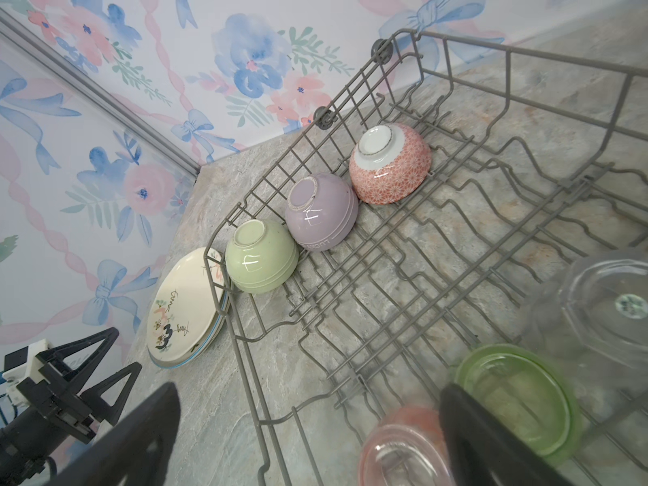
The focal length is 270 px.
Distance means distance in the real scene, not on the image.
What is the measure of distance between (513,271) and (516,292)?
22 mm

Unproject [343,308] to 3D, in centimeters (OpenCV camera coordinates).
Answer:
(2.4, 8.2, 36.3)

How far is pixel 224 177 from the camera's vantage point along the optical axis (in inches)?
26.75

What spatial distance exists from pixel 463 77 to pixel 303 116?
31.0cm

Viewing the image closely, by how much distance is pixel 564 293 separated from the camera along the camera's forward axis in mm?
180

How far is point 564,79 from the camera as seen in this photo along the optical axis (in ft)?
1.109

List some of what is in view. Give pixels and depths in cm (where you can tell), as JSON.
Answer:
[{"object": "pink tumbler", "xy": [400, 446], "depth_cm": 19.3}, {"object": "green bowl", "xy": [260, 256], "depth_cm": 37.3}, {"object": "clear tumbler", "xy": [623, 311]}, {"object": "dish rack", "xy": [404, 252], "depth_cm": 35.2}]

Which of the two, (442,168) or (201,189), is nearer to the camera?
(442,168)

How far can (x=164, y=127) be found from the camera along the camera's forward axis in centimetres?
69.7

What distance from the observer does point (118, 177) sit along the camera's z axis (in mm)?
660

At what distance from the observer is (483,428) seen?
0.074 m

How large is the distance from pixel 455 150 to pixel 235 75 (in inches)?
17.18

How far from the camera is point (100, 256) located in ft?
2.012

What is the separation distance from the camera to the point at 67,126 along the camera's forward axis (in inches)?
22.71

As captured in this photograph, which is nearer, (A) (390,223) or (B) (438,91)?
(A) (390,223)

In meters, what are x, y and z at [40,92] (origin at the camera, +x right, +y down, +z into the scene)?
(-0.599, -0.298, 0.542)

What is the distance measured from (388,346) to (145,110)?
74.9cm

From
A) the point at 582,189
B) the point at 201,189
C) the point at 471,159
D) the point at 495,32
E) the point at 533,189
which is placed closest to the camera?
the point at 582,189
